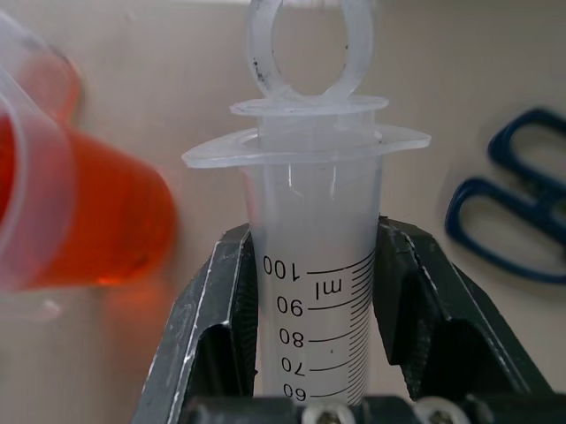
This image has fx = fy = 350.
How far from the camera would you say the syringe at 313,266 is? 0.080 m
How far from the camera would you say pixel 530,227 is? 0.174 m
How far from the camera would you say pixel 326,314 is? 0.085 m
